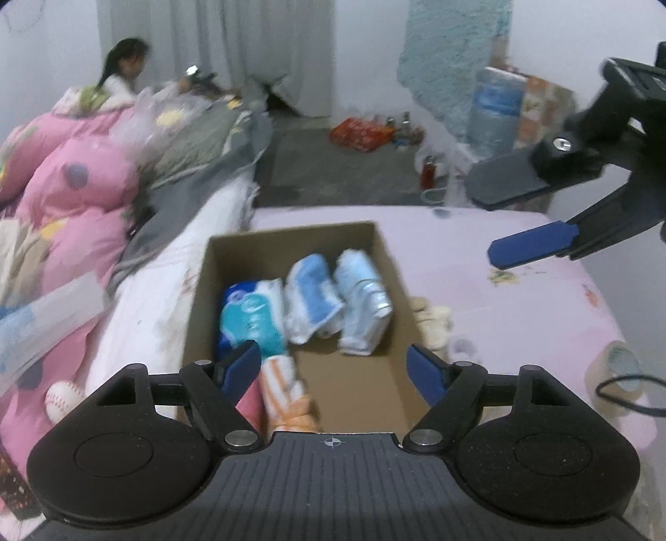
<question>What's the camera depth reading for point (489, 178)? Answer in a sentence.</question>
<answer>Along the camera's viewing axis, point (489, 178) is 8.7 centimeters out.</answer>
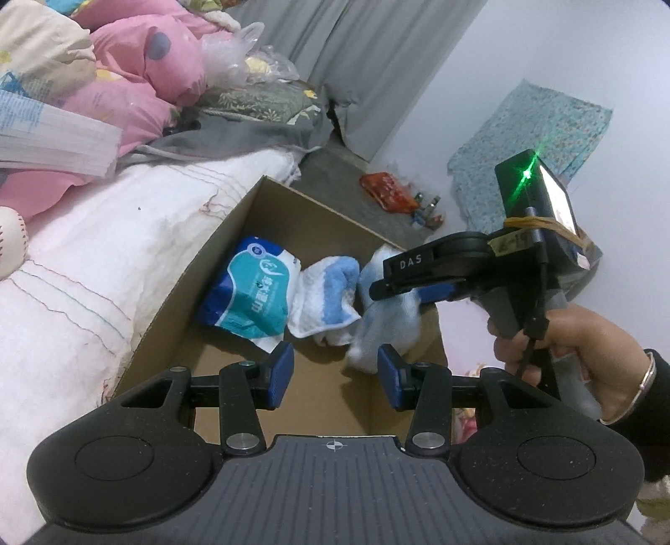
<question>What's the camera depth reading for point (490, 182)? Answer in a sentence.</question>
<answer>Along the camera's viewing axis, point (490, 182) is 178.4 centimeters out.</answer>
